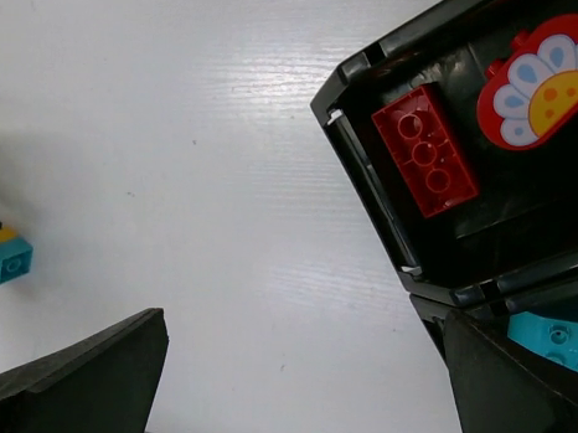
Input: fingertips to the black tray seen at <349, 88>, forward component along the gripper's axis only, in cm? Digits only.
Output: 11
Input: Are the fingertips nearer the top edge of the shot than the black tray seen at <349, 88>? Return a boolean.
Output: False
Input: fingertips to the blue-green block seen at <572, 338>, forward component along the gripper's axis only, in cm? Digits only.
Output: 5
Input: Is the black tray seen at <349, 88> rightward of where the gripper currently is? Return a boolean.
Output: True
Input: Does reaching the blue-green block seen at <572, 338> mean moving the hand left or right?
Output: right
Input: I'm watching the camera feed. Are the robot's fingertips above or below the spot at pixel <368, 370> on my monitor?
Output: Above
